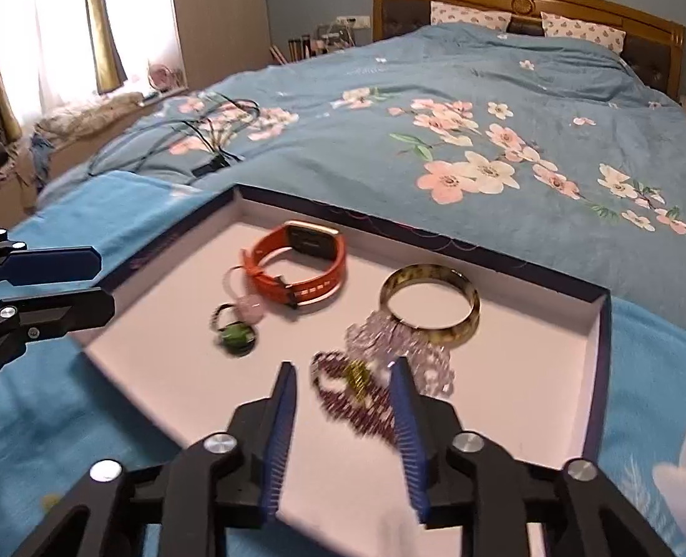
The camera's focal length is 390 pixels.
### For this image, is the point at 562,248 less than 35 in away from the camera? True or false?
True.

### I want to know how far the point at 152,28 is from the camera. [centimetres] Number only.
193.2

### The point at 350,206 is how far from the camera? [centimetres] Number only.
46.9

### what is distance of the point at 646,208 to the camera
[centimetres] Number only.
49.7

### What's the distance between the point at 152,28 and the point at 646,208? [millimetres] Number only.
2776

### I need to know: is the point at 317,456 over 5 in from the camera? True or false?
True.

